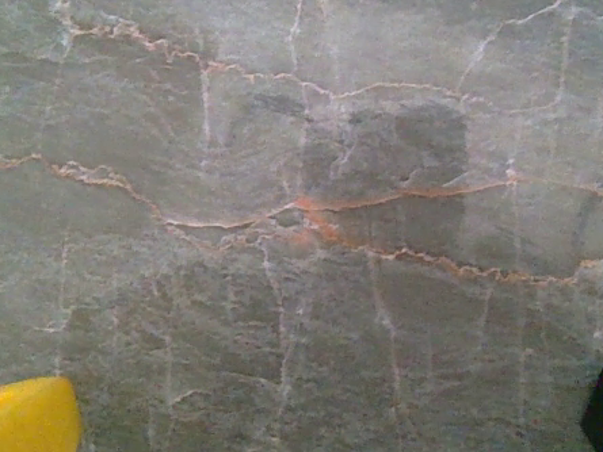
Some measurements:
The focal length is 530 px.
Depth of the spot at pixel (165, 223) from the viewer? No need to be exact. 10 cm
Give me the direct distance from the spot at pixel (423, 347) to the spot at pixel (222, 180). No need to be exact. 5 cm
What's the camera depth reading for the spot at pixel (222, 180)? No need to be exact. 10 cm
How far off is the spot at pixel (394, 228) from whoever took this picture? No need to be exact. 9 cm
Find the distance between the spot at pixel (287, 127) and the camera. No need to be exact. 9 cm
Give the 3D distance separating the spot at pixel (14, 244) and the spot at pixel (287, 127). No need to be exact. 6 cm
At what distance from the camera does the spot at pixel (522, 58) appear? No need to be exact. 9 cm
